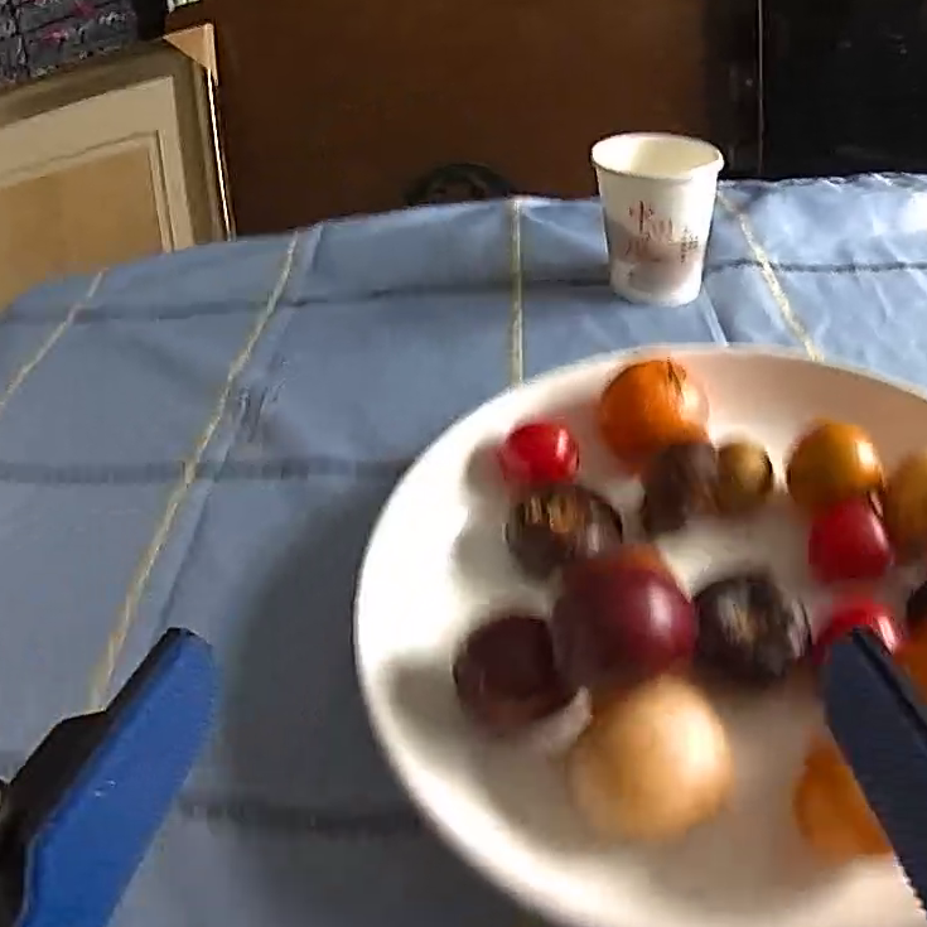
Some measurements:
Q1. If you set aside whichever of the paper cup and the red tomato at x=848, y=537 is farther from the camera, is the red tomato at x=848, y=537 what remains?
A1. Yes

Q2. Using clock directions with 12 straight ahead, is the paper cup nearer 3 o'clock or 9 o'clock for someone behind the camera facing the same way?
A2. 3 o'clock

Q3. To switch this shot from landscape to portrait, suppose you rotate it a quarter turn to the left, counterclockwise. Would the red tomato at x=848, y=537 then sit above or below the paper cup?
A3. Above

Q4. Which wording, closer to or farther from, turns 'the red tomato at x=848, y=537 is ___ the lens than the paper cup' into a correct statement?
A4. Closer to

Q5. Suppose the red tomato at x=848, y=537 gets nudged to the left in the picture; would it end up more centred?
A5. Yes

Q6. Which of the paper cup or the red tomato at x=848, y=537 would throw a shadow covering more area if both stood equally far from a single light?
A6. The paper cup

